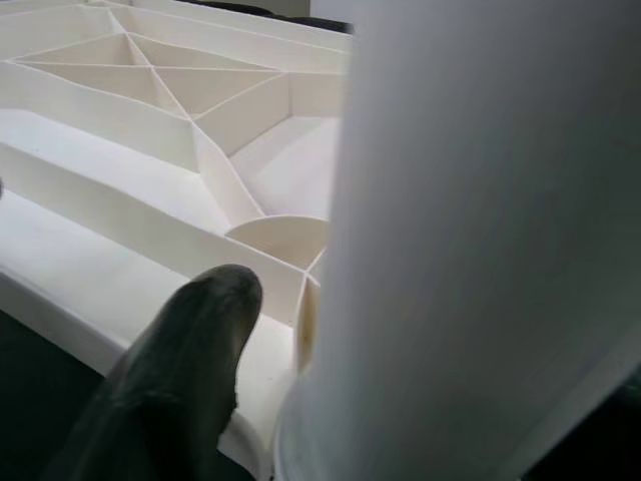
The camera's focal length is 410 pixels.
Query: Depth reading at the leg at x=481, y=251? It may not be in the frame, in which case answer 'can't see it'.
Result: 6.4 cm from the camera.
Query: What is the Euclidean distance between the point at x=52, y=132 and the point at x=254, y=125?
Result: Roughly 11.1 cm in a straight line.
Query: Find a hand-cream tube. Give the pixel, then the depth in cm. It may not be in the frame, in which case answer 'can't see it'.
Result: can't see it
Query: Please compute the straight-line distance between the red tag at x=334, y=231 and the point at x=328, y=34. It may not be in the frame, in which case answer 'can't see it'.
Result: can't see it
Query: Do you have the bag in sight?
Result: No
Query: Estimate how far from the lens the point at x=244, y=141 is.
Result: Approximately 22.3 cm.
